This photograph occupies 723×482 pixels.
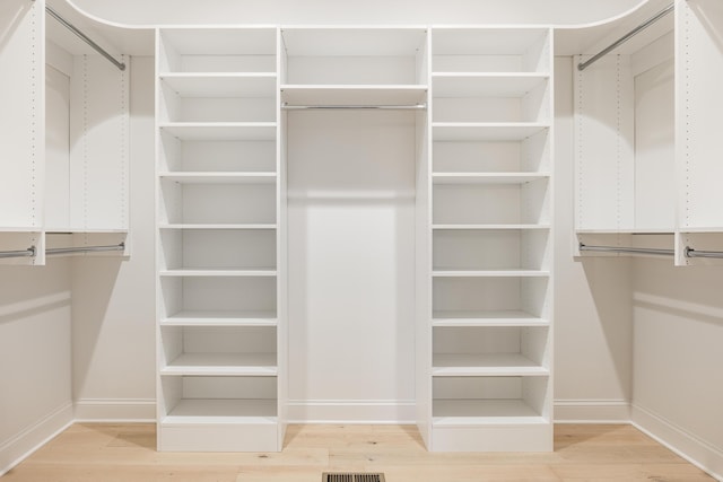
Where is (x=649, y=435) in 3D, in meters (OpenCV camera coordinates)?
(1.69, 1.14, 3.10)

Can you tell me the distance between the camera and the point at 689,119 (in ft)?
7.67

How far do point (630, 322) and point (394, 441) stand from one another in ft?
5.40

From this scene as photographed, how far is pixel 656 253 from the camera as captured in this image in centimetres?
272

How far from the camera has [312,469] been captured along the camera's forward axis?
2.65m

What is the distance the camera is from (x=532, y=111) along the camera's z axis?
9.97 feet

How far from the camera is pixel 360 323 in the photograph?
327 centimetres

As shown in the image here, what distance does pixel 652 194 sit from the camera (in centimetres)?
312

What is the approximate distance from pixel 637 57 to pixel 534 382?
205cm

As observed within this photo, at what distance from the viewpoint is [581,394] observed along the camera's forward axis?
332 cm

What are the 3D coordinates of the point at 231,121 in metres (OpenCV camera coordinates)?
(-0.80, -0.74, 3.25)

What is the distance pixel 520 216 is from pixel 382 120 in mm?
1039

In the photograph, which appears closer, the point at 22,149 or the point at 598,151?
the point at 22,149

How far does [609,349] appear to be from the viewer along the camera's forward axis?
3305mm

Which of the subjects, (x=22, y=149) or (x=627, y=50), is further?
(x=627, y=50)

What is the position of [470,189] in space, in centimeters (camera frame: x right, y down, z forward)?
(67, -32, 327)

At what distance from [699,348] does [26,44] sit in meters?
3.48

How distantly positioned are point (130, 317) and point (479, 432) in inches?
86.1

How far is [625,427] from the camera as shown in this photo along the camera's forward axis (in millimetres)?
3232

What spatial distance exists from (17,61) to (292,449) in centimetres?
229
